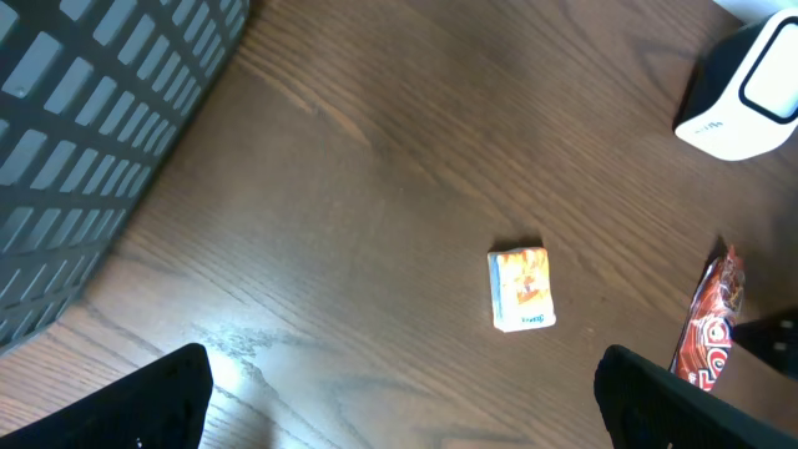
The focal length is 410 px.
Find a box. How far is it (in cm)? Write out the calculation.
Position in the image: (519, 289)
Opposite edges: (516, 248), (525, 329)
Size in pixels = sqrt((525 - 516)^2 + (329 - 248)^2) = 81 px
Actual size: about 7.7 cm
Depth = focal length * actual size / size in pixels = 410 * 7.7 / 81 = 39.0 cm
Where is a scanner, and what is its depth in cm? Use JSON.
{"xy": [747, 86], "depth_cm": 38.1}
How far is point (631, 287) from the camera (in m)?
0.432
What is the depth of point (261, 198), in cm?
36.6
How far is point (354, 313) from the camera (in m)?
0.379
